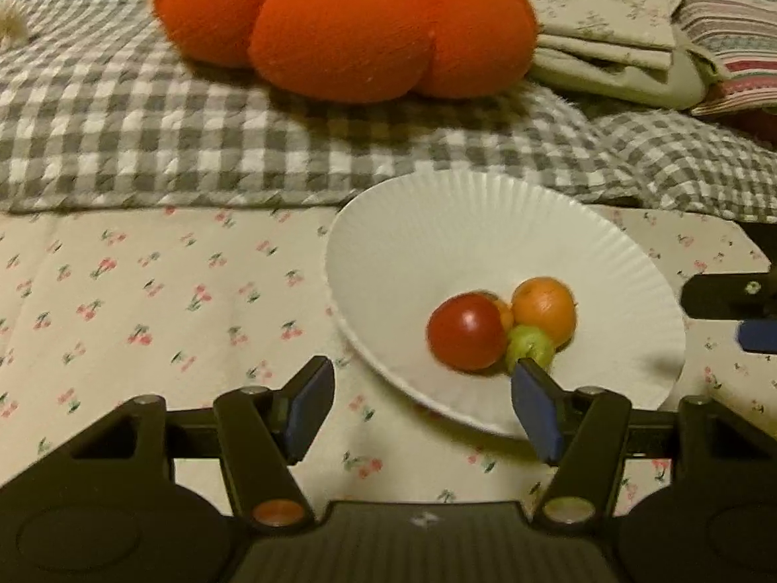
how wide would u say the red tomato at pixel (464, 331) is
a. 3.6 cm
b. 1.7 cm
a
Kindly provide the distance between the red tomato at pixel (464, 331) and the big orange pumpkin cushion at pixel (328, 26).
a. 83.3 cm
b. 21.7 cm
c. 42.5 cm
b
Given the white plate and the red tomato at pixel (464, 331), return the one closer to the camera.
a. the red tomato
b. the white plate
a
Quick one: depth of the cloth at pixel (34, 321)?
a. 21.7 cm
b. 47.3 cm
a
